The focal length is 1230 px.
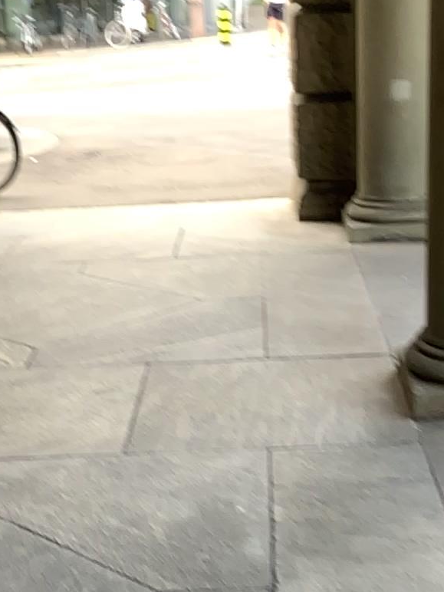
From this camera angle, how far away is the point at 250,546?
3.29 meters

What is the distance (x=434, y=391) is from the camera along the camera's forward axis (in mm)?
4170

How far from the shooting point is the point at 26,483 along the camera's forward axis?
12.4 feet

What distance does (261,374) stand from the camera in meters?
4.68

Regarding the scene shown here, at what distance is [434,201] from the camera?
4.23 metres

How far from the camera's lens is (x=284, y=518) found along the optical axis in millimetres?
3457

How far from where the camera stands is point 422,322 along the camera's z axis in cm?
436
